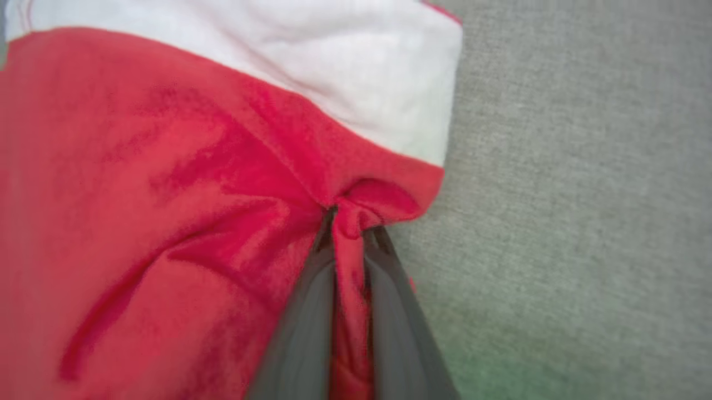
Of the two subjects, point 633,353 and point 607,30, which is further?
point 607,30

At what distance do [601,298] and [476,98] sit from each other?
0.079 m

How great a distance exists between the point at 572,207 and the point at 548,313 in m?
0.036

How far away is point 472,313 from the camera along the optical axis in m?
0.088

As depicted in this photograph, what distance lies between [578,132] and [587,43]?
0.126 ft

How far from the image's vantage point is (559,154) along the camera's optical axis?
94 mm

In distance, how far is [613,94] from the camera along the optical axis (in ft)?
0.313

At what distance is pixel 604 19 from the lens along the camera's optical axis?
103 millimetres

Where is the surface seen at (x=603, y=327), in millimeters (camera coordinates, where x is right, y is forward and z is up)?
(79, 82, -42)

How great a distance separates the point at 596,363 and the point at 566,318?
0.053 feet

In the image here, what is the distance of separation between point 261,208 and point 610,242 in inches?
4.58

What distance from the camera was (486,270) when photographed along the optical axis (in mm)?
90

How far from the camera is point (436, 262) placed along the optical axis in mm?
93

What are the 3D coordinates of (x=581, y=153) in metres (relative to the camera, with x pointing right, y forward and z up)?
(0.079, 0.093, 0.014)

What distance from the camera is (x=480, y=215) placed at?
0.094 metres

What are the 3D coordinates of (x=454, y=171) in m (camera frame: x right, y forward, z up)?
(0.036, 0.098, 0.009)

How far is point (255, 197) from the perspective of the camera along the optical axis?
0.093 metres

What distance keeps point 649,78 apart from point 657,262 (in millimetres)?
67

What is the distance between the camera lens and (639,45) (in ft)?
0.323
